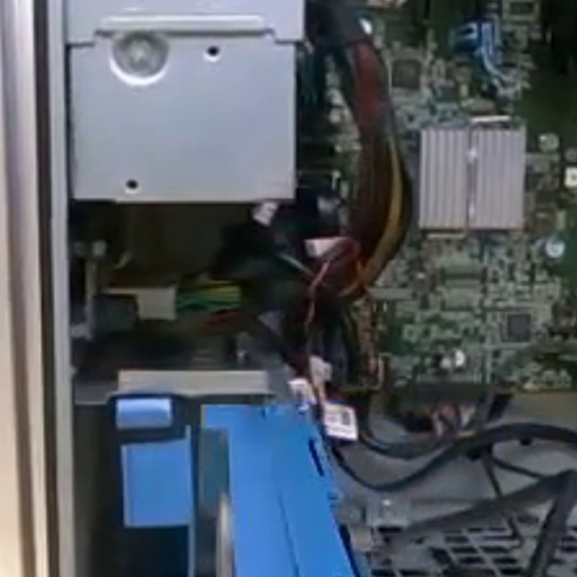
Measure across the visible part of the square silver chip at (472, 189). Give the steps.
True size ~ 4.5 cm
Opposite edges: (472, 124), (472, 230)
Size in pixels = 230 - 124 = 106 px
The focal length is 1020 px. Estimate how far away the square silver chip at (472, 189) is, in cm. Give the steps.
Distance = focal length * true size / size in pixels = 1020 * 4.5 / 106 = 43.3 cm
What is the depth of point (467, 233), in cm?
44.6
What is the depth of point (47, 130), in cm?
29.5
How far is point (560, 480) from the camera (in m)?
0.47
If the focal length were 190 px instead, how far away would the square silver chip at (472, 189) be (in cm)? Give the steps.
Distance = focal length * true size / size in pixels = 190 * 4.5 / 106 = 8.1 cm
